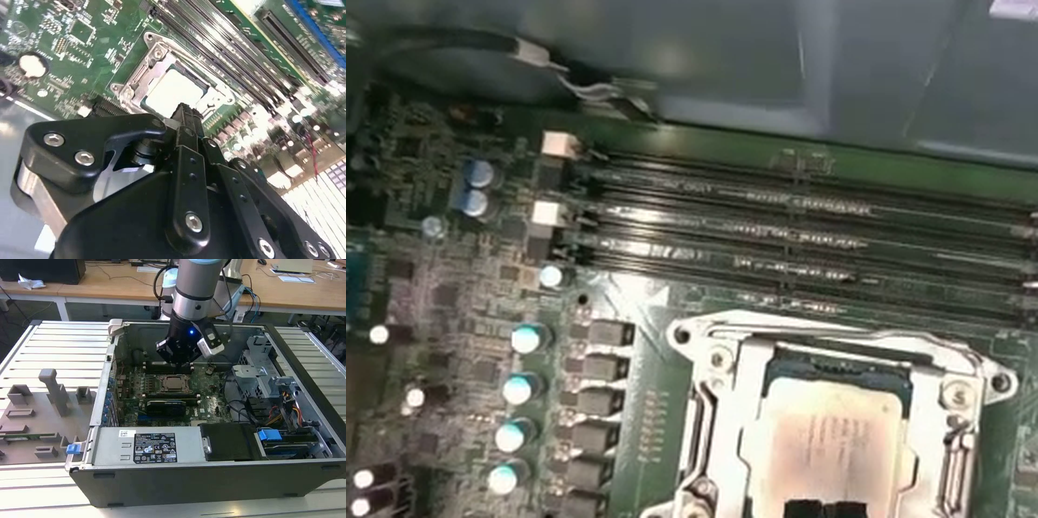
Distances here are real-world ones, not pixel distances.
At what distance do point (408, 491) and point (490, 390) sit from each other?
0.037 meters

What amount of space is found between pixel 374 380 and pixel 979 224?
0.610ft

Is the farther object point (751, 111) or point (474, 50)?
point (751, 111)

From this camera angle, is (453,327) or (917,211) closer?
(917,211)

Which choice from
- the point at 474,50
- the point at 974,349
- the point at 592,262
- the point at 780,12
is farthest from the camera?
the point at 592,262

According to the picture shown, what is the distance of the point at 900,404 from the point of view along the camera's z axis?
203mm

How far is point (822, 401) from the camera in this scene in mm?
207

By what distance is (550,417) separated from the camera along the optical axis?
228 millimetres

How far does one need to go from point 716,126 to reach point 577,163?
0.140 feet

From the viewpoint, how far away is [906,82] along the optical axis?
0.517 feet

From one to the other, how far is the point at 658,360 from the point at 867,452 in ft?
0.218

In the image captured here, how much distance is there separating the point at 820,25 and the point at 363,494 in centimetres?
18.8

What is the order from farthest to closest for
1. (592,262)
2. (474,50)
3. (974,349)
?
(592,262), (974,349), (474,50)

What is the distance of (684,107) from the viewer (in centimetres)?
22.0

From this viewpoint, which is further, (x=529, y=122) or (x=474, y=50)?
(x=529, y=122)

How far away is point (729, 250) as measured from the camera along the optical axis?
0.726 feet

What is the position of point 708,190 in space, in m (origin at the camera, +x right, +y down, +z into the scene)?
(0.005, -0.020, 0.223)

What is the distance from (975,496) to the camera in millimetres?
206

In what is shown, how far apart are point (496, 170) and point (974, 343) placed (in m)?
0.154

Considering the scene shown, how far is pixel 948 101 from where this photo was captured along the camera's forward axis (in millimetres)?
166

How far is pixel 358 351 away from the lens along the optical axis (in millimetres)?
227

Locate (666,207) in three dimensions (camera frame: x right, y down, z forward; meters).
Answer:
(-0.007, -0.015, 0.225)

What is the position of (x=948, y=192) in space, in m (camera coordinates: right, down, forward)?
(0.075, -0.019, 0.210)
